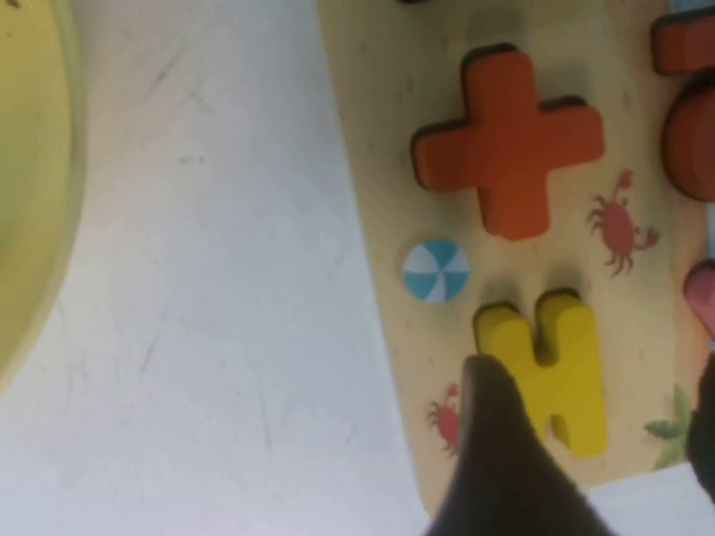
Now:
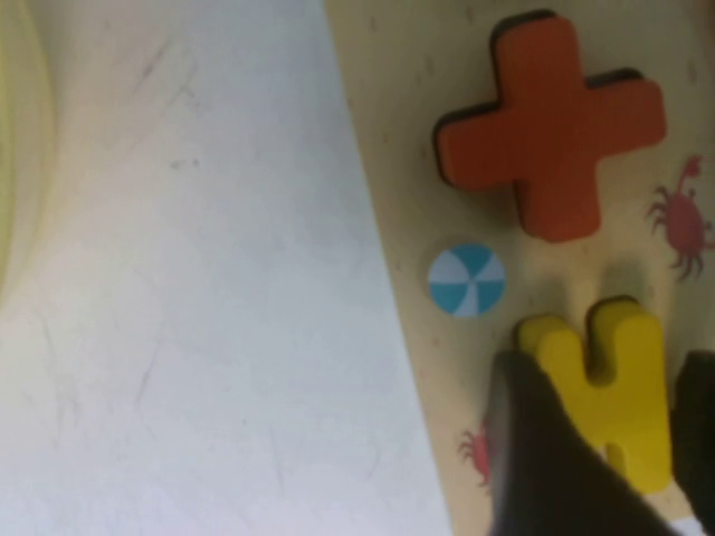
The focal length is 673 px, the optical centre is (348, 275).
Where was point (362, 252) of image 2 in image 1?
[346, 245]
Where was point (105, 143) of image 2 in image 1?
[122, 141]
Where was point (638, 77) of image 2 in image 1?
[582, 104]
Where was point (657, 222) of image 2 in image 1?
[595, 226]
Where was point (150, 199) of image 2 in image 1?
[160, 192]
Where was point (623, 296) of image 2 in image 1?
[566, 288]
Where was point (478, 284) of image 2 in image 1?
[446, 274]
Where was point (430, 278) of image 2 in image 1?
[405, 268]
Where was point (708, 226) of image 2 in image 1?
[637, 230]
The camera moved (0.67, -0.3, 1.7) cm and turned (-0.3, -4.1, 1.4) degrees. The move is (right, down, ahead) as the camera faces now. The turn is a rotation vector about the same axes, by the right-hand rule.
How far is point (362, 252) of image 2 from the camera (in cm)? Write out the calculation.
Match in image 1: (346, 245)
Lens distortion: small
Without the rotation = (346, 245) rotated by (0.3, 4.1, -1.4) degrees = (393, 241)
Parallax in x = 393 - 362 = 31 px
Pixels from centre = 393 - 348 = 45 px
Depth = (focal length * move right - pixels from centre * move ahead) / parallax = (673 * 0.67 - 45 * 1.7) / 31 = (450.91 - 76.5) / 31 = 374.41 / 31 = 12.1 cm
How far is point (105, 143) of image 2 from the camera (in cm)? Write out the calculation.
Match in image 1: (122, 141)
Lens distortion: small
Without the rotation = (122, 141) rotated by (0.3, 4.1, -1.4) degrees = (171, 145)
Parallax in x = 171 - 105 = 66 px
Pixels from centre = 171 - 348 = -177 px
Depth = (focal length * move right - pixels from centre * move ahead) / parallax = (673 * 0.67 - (-177) * 1.7) / 66 = (450.91 - (-300.9)) / 66 = 751.81 / 66 = 11.4 cm
